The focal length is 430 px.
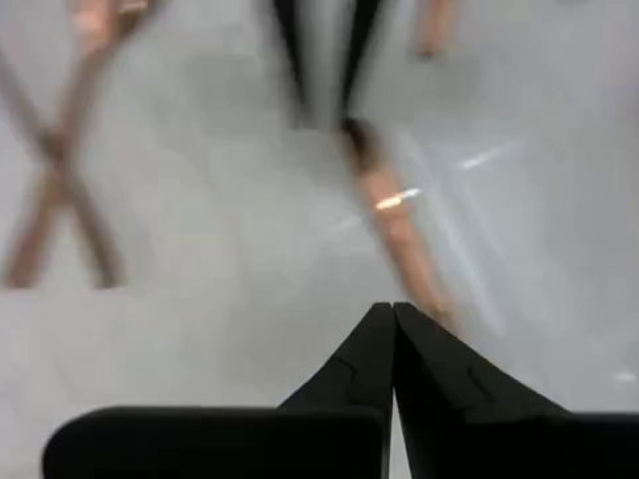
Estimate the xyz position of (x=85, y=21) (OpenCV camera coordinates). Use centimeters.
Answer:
(-10.4, -9.7, 19.9)

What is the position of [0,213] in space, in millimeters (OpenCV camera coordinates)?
(-137, -11, 194)

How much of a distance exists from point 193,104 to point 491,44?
135 millimetres

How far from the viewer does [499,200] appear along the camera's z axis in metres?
0.180

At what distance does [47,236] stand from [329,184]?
123 millimetres

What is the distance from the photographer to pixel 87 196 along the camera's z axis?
193 mm

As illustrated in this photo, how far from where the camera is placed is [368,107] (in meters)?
0.188

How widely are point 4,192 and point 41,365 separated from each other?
0.250ft

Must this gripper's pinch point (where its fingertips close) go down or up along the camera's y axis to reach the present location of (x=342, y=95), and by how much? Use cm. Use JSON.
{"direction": "up", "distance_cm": 6.3}

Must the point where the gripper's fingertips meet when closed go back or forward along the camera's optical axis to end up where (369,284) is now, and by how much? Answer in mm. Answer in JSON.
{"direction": "forward", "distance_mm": 73}

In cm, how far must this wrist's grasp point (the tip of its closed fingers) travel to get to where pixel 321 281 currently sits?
7.7

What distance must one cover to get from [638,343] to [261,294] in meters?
0.159

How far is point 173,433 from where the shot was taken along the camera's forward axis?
0.115 ft

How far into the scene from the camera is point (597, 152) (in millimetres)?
178

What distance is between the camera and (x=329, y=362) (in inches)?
2.82

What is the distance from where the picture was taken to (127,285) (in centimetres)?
18.8

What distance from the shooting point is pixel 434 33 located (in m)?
0.187

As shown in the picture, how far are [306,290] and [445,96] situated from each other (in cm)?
10.4

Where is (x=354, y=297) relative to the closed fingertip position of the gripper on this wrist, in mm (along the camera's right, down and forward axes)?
(-3, 6, 73)

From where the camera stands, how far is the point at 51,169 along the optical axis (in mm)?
195

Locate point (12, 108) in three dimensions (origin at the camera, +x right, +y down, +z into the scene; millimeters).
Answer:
(-135, -58, 199)

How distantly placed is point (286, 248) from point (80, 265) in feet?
0.290
